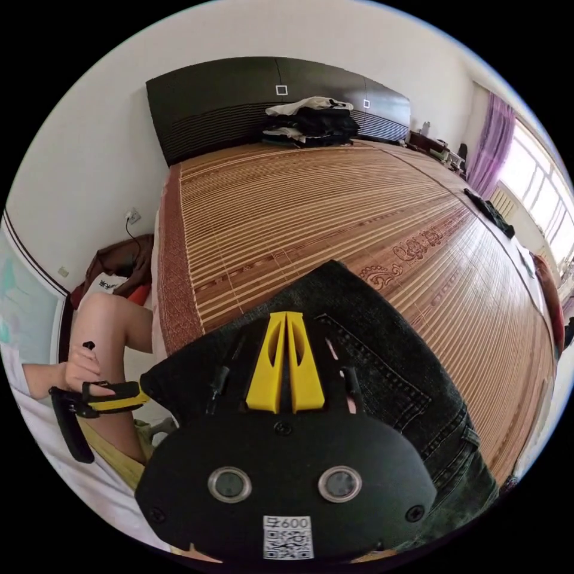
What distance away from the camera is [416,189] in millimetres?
583

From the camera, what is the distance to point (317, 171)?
574 millimetres

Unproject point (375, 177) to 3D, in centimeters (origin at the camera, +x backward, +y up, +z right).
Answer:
(-59.8, 53.5, 39.4)

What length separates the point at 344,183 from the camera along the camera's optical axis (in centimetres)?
53.1

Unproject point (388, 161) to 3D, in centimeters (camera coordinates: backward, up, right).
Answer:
(-77.2, 86.8, 64.8)

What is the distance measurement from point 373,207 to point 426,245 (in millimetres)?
204

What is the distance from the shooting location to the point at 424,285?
31.9cm

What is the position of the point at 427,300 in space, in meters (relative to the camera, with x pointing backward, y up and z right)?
(-0.298, -0.012, 0.308)

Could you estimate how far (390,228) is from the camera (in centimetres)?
41.7

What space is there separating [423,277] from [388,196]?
1.262 ft

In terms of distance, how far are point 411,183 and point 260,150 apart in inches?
33.39

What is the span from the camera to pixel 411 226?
433mm

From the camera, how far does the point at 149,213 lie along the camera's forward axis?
1.054 m

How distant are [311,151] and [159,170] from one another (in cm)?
114.1

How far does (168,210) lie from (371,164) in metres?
0.990

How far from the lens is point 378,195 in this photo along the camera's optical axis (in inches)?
20.07

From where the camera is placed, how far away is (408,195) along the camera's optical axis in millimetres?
539

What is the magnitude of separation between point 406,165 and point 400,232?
906 millimetres

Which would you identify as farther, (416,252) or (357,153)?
(357,153)
